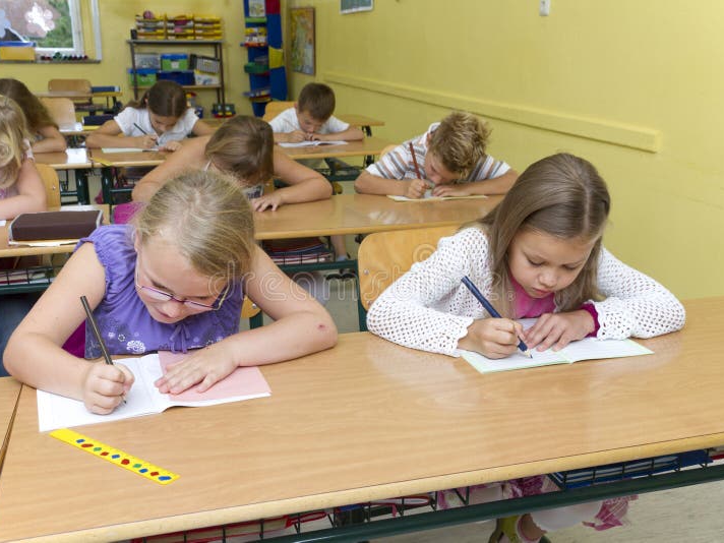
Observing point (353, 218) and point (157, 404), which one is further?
point (353, 218)

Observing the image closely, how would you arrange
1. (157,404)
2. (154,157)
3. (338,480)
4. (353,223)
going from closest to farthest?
1. (338,480)
2. (157,404)
3. (353,223)
4. (154,157)

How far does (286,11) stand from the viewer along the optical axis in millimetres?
8680

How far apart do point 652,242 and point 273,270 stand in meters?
2.06

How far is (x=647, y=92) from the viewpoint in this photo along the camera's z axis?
2.89m

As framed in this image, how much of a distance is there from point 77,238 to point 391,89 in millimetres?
3953

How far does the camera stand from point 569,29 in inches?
131

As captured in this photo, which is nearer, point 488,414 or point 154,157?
point 488,414

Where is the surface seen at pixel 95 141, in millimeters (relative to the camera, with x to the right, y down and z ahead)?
(-1470, -714, 3898)

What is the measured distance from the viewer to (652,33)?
284 cm

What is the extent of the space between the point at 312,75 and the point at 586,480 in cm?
728

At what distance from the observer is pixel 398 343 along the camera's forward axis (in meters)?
1.36

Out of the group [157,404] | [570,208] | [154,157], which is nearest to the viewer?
[157,404]

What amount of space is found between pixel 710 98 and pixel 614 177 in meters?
0.58

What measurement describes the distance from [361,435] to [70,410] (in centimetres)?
44

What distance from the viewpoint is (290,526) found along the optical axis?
3.38ft

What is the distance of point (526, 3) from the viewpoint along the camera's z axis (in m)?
3.69

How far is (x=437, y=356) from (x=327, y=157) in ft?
8.63

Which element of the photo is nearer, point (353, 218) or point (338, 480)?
point (338, 480)

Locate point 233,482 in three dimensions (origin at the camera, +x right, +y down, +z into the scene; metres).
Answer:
(-0.16, 0.26, 0.87)

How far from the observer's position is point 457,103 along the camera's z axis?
4504 millimetres

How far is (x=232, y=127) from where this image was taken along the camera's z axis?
246 cm

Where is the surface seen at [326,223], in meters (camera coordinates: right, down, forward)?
(-0.12, -0.16, 2.38)
